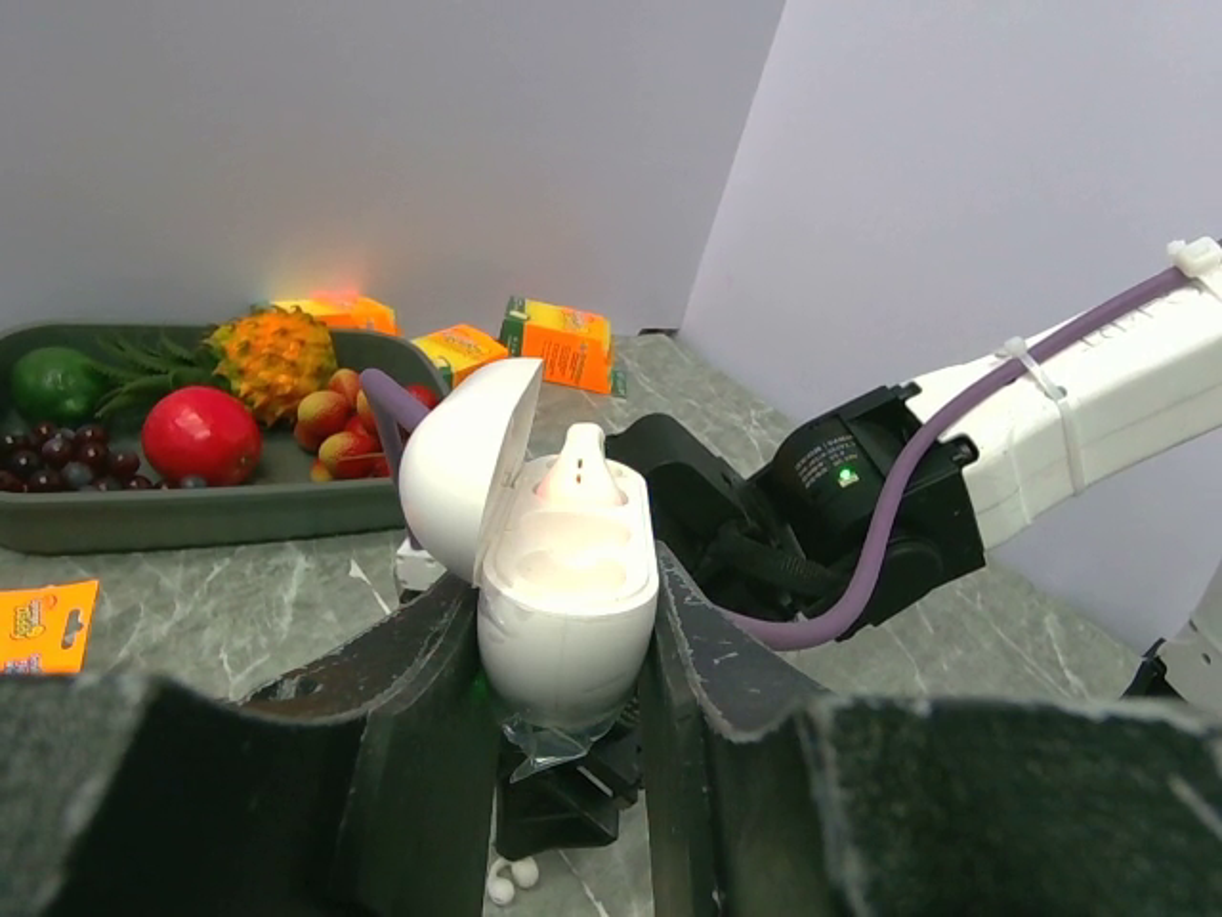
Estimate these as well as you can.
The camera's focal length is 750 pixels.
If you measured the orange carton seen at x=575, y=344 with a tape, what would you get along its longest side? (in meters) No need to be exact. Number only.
0.13
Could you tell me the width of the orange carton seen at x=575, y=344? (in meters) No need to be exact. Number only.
0.09
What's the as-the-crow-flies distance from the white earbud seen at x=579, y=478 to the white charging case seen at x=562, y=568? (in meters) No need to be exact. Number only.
0.02
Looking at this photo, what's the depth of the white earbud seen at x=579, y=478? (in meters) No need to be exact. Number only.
0.12
